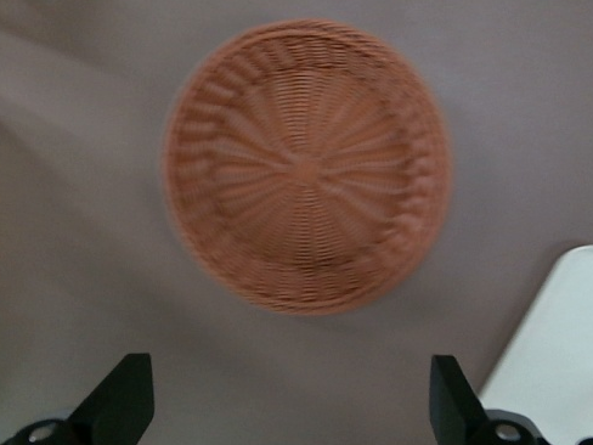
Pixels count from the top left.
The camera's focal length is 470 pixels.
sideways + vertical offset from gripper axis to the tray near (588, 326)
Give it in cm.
right by 28.9 / down by 12.6
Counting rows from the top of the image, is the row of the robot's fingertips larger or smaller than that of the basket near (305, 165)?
larger
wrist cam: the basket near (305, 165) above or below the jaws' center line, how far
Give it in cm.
up by 4.1
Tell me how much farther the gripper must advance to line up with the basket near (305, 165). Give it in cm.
35.7
